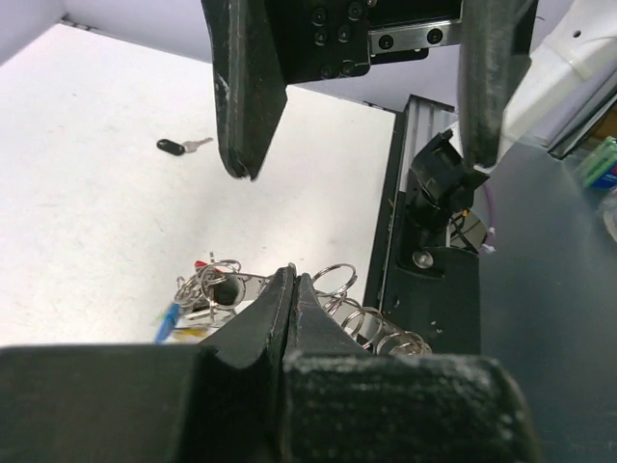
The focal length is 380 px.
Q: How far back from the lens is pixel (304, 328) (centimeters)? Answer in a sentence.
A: Judging by eye, pixel (304, 328) is 8.8 centimetres from the camera.
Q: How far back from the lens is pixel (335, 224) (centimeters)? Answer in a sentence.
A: Judging by eye, pixel (335, 224) is 56.6 centimetres from the camera.
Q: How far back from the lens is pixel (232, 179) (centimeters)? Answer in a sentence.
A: Judging by eye, pixel (232, 179) is 58.5 centimetres from the camera.
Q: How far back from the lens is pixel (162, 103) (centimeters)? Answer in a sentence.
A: Judging by eye, pixel (162, 103) is 65.7 centimetres from the camera.
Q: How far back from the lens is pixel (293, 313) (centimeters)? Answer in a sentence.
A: Judging by eye, pixel (293, 313) is 10.0 centimetres from the camera.
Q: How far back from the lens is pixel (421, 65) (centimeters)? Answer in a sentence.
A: Judging by eye, pixel (421, 65) is 70.6 centimetres from the camera.
